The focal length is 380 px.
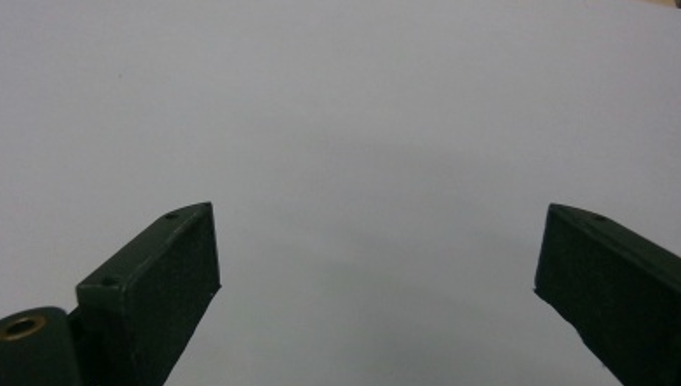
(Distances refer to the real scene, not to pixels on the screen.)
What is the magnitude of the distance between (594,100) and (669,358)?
7.71 inches

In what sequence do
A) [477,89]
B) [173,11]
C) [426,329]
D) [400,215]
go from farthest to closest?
[173,11] > [477,89] > [400,215] > [426,329]

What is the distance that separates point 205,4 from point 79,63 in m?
0.088

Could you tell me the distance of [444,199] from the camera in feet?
0.562

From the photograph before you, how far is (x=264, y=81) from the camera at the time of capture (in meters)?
0.213

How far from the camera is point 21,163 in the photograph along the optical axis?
0.570ft

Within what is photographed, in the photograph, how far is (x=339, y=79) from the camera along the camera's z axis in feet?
0.710

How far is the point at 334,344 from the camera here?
13.3 centimetres

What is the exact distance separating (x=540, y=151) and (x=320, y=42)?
0.142 meters

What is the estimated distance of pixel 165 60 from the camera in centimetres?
22.0

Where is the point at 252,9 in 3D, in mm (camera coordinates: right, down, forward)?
(-59, -123, 255)

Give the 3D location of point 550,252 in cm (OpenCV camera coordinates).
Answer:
(5.2, 1.5, 9.2)

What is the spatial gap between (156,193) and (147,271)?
11.3 cm

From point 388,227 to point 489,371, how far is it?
0.065 metres

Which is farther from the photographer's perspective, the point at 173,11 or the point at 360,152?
the point at 173,11

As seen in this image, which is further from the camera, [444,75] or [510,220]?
[444,75]

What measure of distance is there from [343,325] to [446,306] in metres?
0.040

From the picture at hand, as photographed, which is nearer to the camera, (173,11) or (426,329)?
(426,329)

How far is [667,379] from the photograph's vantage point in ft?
0.205

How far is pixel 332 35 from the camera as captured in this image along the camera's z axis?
0.241m

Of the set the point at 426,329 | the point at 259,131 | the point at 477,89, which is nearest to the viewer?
the point at 426,329

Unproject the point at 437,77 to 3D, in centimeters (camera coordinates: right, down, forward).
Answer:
(5.7, -6.7, 22.1)

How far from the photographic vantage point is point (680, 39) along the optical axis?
0.255 m
